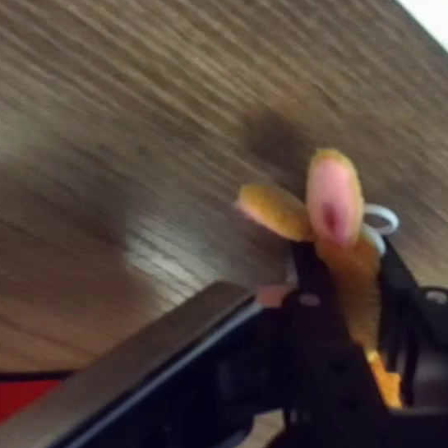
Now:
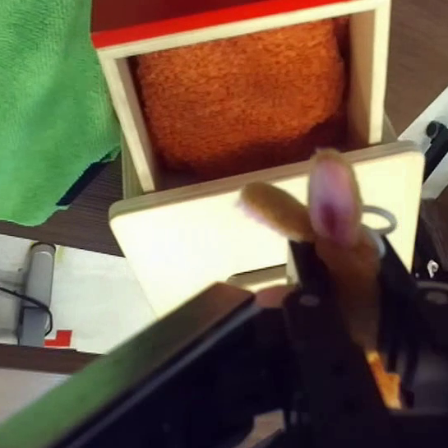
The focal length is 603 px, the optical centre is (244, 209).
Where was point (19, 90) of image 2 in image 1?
out of view
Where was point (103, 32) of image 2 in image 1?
out of view
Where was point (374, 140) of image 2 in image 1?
out of view
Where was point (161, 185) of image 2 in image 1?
out of view
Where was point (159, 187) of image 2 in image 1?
out of view
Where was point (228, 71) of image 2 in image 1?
out of view
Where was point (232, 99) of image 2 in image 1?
out of view
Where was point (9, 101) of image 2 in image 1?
out of view
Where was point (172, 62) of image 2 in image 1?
out of view
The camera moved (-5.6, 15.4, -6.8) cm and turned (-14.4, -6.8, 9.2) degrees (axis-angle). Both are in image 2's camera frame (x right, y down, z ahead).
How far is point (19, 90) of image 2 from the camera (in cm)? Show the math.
Same point in image 1: out of view, so can't triangulate
Estimated depth ≈ 34.4 cm
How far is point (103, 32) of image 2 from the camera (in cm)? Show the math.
Same point in image 1: out of view, so can't triangulate
Estimated depth ≈ 22.1 cm
